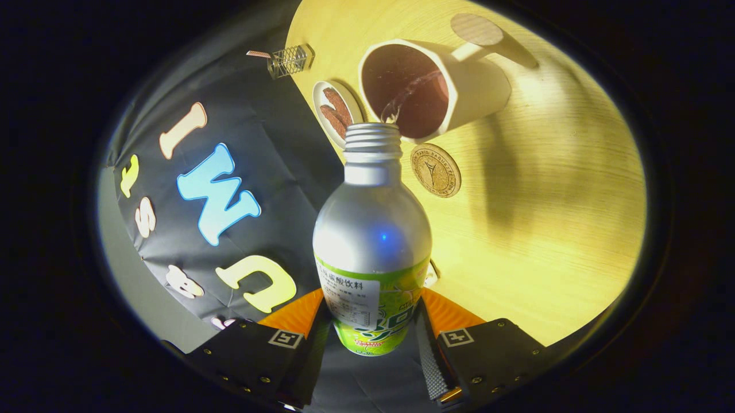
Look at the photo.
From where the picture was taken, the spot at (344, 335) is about 11 cm away.
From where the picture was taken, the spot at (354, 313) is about 9 cm away.
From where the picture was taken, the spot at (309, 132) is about 58 cm away.
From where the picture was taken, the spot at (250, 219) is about 56 cm away.
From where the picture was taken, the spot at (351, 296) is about 9 cm away.
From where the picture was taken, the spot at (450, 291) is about 55 cm away.
